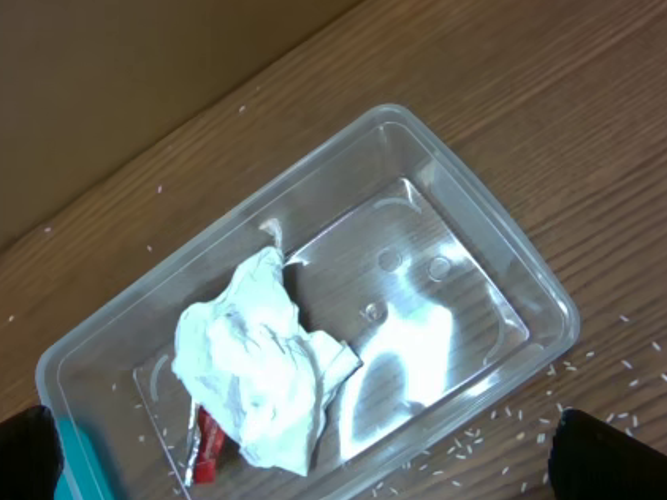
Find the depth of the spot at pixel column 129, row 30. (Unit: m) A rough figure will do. 0.37
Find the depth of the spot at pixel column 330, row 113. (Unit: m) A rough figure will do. 0.46
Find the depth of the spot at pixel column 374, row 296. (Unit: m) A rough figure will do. 0.41
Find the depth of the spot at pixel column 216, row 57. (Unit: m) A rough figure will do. 0.44
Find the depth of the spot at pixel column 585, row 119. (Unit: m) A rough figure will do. 0.40
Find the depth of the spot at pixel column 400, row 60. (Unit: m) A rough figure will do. 0.45
